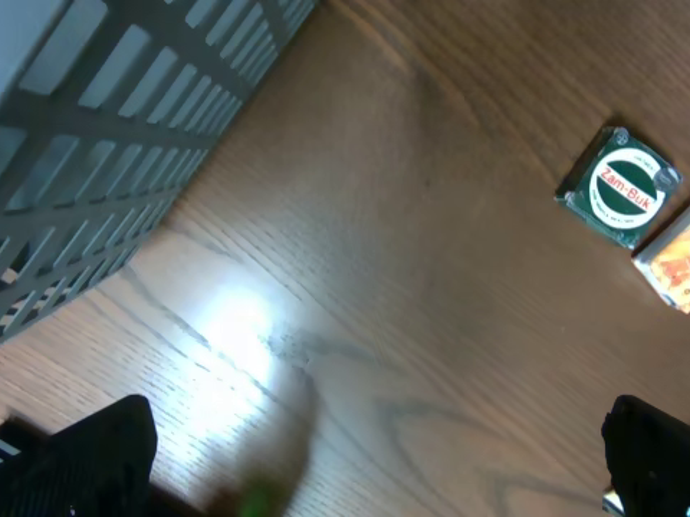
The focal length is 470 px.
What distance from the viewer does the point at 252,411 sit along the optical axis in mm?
369

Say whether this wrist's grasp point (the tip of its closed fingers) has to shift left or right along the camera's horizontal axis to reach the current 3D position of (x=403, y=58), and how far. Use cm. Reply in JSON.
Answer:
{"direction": "right", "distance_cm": 3.6}

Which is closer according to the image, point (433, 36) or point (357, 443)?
point (433, 36)

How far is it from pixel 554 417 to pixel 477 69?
0.907 feet

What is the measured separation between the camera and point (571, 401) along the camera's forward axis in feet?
1.190

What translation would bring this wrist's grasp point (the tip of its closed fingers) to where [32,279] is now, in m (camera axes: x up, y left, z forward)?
(0.026, 0.122, 0.087)

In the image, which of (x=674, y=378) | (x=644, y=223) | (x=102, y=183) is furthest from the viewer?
(x=674, y=378)

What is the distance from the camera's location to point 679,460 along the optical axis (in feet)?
0.218

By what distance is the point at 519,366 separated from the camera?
14.15 inches

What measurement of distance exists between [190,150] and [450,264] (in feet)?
0.647

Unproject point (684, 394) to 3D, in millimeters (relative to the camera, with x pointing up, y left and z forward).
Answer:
(-111, -278, 360)

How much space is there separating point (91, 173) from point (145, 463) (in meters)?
0.108

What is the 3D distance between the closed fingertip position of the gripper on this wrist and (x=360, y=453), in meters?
0.303

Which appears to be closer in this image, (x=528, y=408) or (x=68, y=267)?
(x=68, y=267)

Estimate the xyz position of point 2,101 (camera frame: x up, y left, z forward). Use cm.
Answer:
(2.5, 5.4, 7.7)

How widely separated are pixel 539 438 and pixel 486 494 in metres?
0.064

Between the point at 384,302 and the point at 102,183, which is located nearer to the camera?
the point at 102,183

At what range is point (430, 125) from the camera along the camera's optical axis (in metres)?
0.335

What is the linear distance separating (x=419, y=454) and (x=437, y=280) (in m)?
0.143

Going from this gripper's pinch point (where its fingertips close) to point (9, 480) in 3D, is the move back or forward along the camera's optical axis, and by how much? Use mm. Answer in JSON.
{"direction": "back", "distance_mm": 27}

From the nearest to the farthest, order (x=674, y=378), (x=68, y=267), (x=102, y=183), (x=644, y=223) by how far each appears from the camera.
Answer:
(x=102, y=183) → (x=68, y=267) → (x=644, y=223) → (x=674, y=378)

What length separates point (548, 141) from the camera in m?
0.335

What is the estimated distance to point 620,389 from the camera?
14.18 inches

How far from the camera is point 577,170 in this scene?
330 millimetres

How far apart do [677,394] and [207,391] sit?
37.7 centimetres

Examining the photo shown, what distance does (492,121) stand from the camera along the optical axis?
334 mm

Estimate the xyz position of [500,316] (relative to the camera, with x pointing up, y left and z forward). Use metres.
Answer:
(-0.045, -0.121, 0.354)
